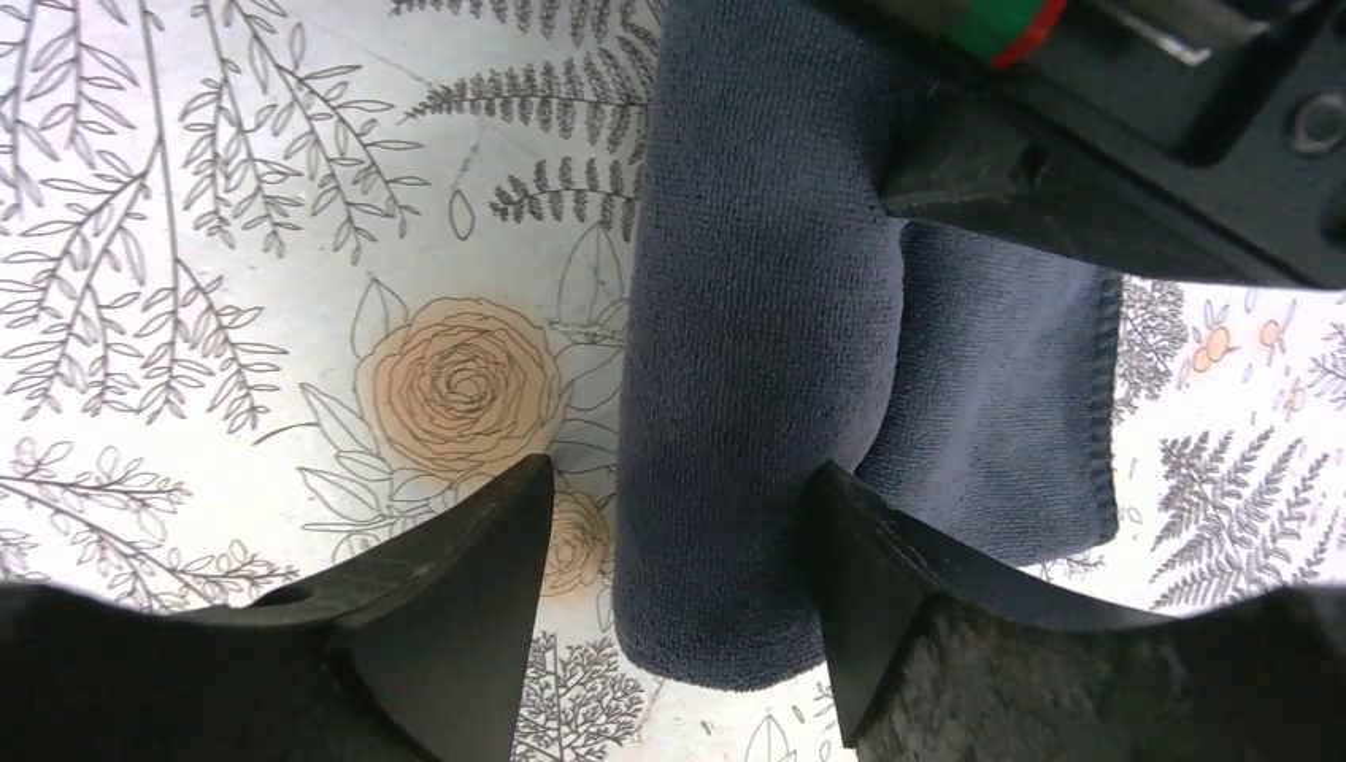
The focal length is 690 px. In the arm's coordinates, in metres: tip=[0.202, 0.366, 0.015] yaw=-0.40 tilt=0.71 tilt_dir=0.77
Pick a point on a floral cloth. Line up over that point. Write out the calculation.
Floral cloth: pixel (319, 189)
Spot straight below the gripper: (675, 469)
Error right in the picture ≈ -0.066 m
Error up in the picture ≈ 0.058 m
Picture right, in the arm's axes = (cos(yaw), sin(yaw)) = (cos(-0.40), sin(-0.40)) = (0.921, -0.389)
Picture up, in the arm's axes = (-sin(yaw), cos(yaw)) = (0.389, 0.921)
Move = error right × picture right + error up × picture up = -0.066 × (0.921, -0.389) + 0.058 × (0.389, 0.921) = (-0.038, 0.079) m
Target = tip + move = (0.202, 0.366) + (-0.038, 0.079) = (0.164, 0.445) m
Length of the move = √((-0.038)² + 0.079²) = 0.088 m
Lined up before the move (within 0.02 m)? 0.088 ≥ 0.02, so no
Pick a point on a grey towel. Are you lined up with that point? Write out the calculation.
Grey towel: pixel (788, 284)
Spot straight below the gripper: (675, 469)
Error right in the picture ≈ 0.014 m
Error up in the picture ≈ 0.041 m
Picture right, in the arm's axes = (cos(yaw), sin(yaw)) = (cos(-0.40), sin(-0.40)) = (0.921, -0.389)
Picture up, in the arm's axes = (-sin(yaw), cos(yaw)) = (0.389, 0.921)
Move = error right × picture right + error up × picture up = 0.014 × (0.921, -0.389) + 0.041 × (0.389, 0.921) = (0.029, 0.032) m
Target = tip + move = (0.202, 0.366) + (0.029, 0.032) = (0.231, 0.398) m
Length of the move = √(0.029² + 0.032²) = 0.043 m
Lined up (within 0.02 m)? 0.043 ≥ 0.02, so no
